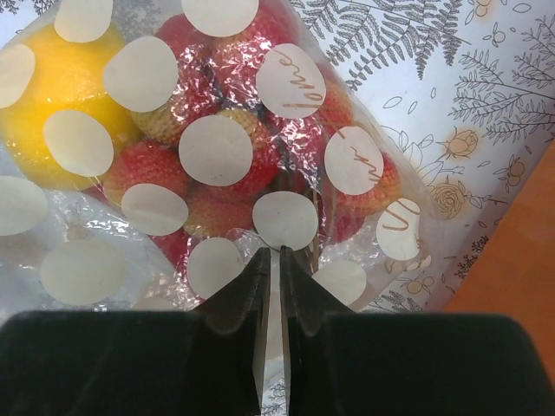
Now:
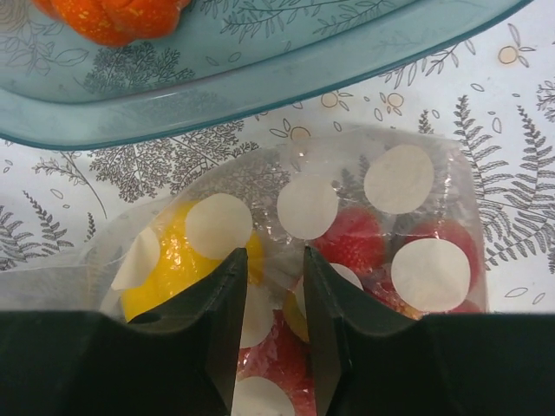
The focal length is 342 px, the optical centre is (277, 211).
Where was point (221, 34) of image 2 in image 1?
out of view
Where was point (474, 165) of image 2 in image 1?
out of view
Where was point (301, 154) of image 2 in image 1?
out of view
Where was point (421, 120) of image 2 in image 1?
out of view
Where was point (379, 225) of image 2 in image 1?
out of view
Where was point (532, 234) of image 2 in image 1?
[399, 38]
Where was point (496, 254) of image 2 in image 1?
[370, 61]
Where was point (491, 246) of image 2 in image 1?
[364, 53]
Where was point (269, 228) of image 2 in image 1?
out of view
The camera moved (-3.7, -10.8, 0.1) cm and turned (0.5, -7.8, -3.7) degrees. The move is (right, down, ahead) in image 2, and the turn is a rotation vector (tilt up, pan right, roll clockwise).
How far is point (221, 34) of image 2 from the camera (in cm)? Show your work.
Same point in image 1: out of view, so can't triangulate
Depth ≈ 17.4 cm
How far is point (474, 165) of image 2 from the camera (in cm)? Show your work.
Same point in image 1: out of view, so can't triangulate
Depth ≈ 18.0 cm
